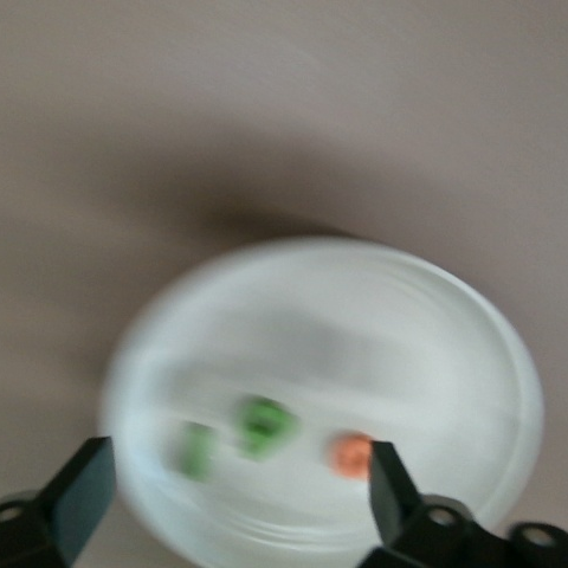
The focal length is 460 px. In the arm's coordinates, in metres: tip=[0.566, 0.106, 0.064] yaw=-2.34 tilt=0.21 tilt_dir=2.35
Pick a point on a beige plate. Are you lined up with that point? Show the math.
Beige plate: at (367, 320)
Spot straight below the gripper: (252, 369)
Gap right in the image ≈ 0.055 m
Gap up in the image ≈ 0.025 m
Image right, in the arm's axes = (cos(yaw), sin(yaw)) = (cos(-2.34), sin(-2.34)) = (-0.696, -0.718)
Image up, in the arm's axes = (-sin(yaw), cos(yaw)) = (0.718, -0.696)
Move = gap right × image right + gap up × image up = 0.055 × (-0.696, -0.718) + 0.025 × (0.718, -0.696) = (-0.020, -0.057) m
Goal = tip + move = (0.566, 0.106) + (-0.020, -0.057) = (0.546, 0.049) m
Distance to move = √((-0.020)² + (-0.057)²) = 0.060 m
Lined up (within 0.02 m)? 0.060 ≥ 0.02, so no
